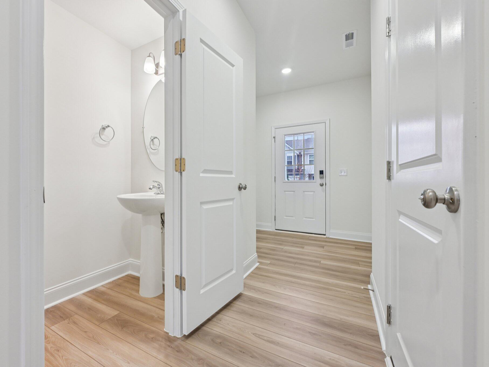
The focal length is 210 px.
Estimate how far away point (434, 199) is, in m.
0.500
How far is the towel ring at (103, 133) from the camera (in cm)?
204.8
